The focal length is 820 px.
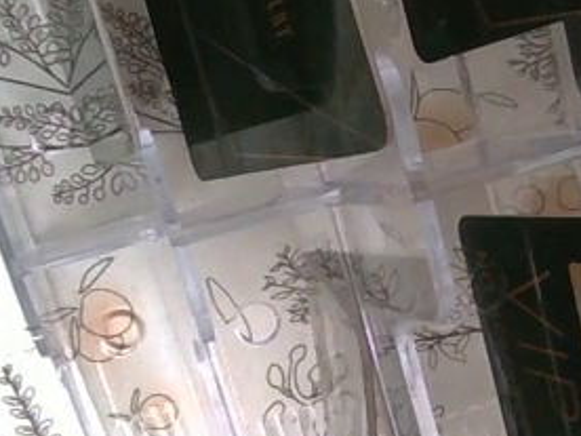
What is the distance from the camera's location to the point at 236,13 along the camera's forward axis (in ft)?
0.304

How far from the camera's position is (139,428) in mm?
152

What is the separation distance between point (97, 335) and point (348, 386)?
0.047 m

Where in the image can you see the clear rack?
[219,426]

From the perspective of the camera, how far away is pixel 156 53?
0.146 meters

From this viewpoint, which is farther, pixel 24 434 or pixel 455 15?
pixel 24 434

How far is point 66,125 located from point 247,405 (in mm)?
59

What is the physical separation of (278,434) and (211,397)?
0.015 meters

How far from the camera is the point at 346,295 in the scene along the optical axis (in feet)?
0.491

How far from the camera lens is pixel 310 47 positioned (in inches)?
3.34

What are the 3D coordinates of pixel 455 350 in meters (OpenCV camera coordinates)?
(0.031, 0.025, 0.152)

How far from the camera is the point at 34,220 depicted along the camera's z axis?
0.485ft

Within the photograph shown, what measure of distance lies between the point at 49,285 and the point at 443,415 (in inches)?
3.01

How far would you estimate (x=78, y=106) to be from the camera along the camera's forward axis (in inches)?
5.79

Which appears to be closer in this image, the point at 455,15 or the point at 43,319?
the point at 455,15

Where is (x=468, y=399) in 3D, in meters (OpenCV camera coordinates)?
(0.034, 0.035, 0.155)

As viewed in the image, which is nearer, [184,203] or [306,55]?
[306,55]

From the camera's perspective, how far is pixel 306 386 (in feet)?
0.505
